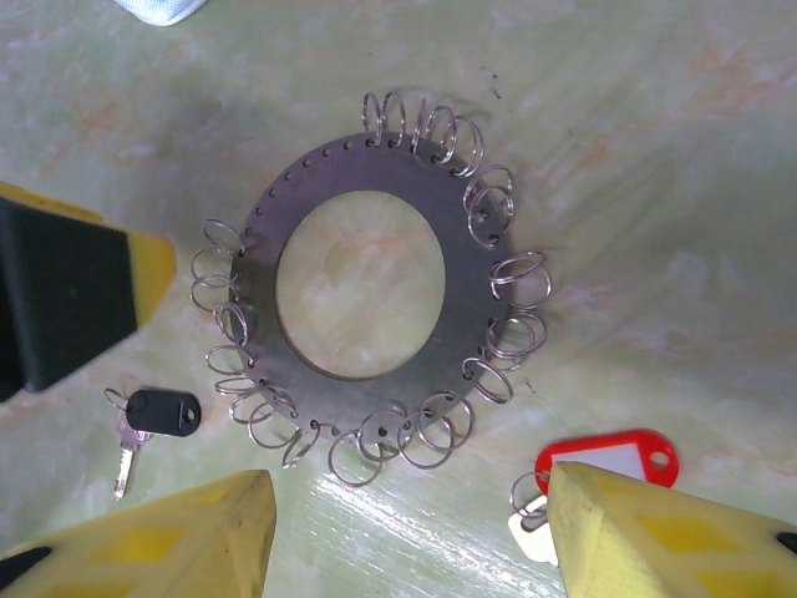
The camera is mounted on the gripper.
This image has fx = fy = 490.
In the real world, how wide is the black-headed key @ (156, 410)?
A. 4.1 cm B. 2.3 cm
B.
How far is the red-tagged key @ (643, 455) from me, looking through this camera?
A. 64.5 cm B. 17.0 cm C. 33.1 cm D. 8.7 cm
B.
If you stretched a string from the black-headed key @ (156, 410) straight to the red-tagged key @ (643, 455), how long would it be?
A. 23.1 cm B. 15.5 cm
A.
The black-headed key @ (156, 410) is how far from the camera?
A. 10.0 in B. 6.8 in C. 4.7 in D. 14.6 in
A.
